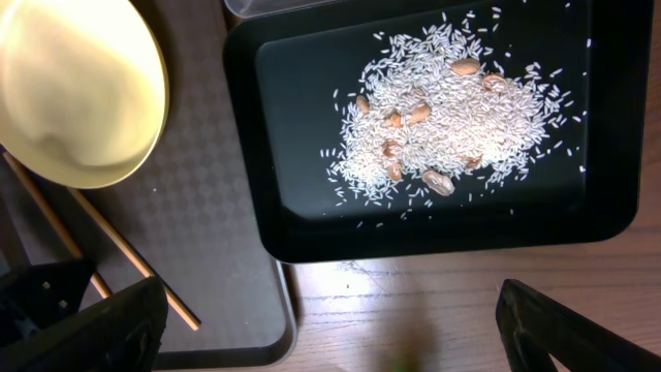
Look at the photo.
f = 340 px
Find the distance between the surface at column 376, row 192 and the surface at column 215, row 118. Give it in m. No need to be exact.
0.15 m.
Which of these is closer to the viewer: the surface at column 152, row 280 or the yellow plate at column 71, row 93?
The surface at column 152, row 280.
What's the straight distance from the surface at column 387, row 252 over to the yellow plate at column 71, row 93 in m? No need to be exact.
0.31 m.
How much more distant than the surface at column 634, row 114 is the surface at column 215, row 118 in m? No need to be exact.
0.07 m.
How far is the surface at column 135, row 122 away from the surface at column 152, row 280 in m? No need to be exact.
0.26 m.
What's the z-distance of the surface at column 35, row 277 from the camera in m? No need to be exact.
0.27 m.
